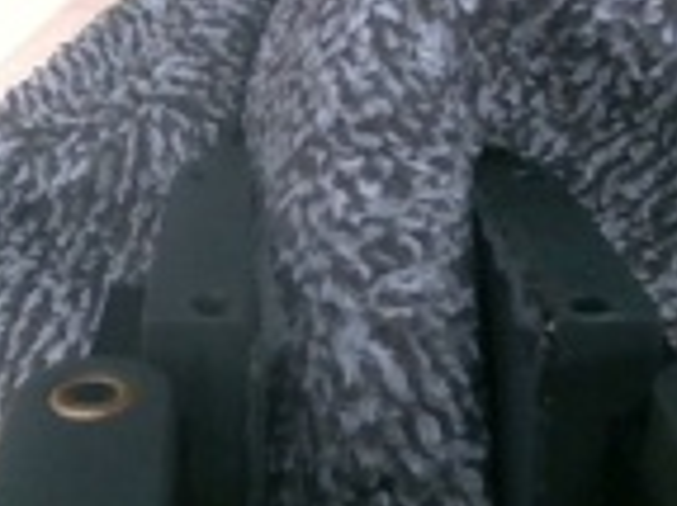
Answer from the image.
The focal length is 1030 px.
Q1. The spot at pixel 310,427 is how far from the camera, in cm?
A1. It's roughly 7.9 centimetres from the lens.

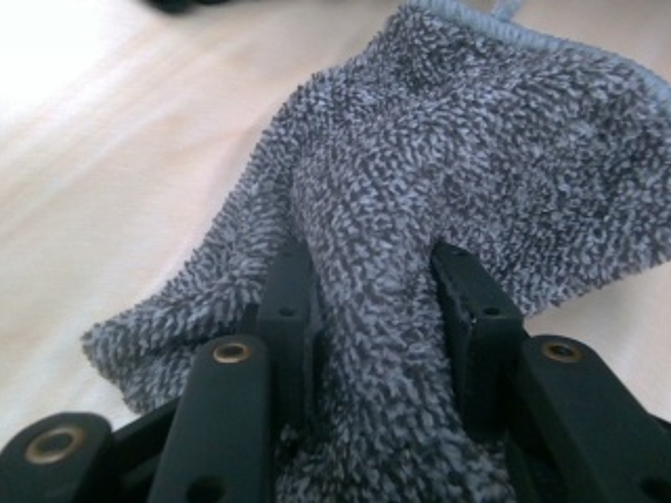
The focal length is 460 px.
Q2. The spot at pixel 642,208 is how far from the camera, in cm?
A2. It's roughly 9.6 centimetres from the lens.

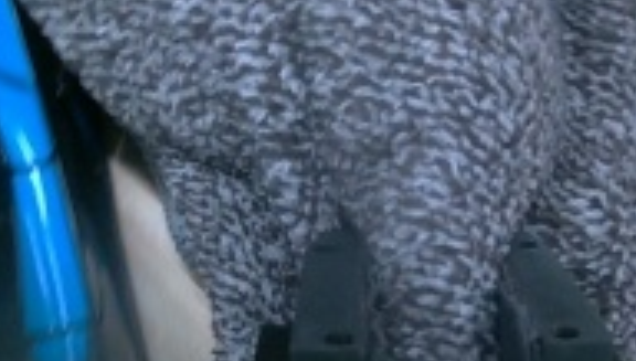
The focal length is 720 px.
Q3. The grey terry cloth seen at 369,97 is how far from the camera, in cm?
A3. It's roughly 8.7 centimetres from the lens.

